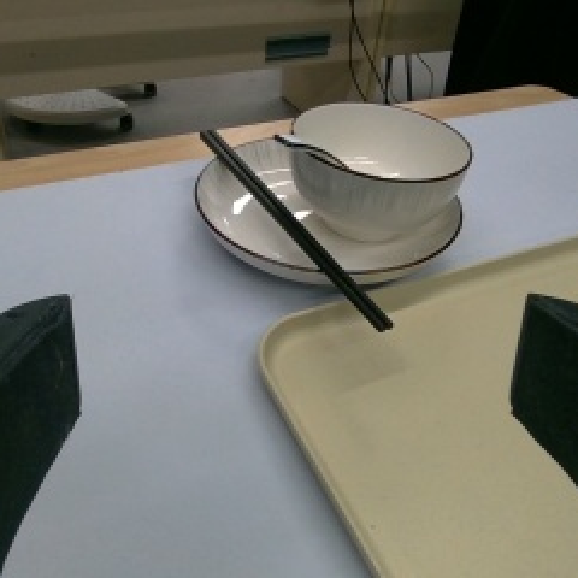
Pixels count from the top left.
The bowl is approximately 10.1 centimetres in width.
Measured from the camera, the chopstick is 26.7 centimetres away.
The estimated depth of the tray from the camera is 22.0 centimetres.
